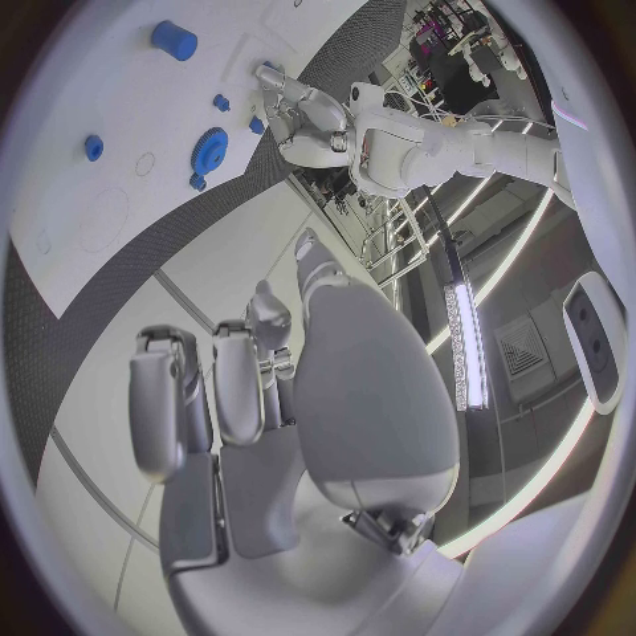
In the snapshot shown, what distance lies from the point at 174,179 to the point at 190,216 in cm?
12.5

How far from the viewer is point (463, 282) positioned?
532 mm

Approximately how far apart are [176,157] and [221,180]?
158mm

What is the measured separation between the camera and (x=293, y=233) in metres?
1.326

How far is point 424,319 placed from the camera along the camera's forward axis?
247.2cm

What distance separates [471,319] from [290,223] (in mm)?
1214

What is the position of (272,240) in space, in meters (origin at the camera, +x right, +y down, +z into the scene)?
(-0.282, -0.441, 1.207)

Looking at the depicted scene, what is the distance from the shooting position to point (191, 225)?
307 mm

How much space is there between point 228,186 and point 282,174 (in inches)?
14.13

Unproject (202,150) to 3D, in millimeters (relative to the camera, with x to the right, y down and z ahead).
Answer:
(-141, -172, 165)

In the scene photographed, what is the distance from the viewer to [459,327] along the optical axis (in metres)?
0.517

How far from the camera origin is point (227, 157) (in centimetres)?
24.1

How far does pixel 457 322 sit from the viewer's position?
0.524m

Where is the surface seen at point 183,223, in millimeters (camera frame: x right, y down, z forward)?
(-245, -145, 272)

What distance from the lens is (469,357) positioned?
1.539 feet

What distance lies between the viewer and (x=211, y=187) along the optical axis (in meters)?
0.271
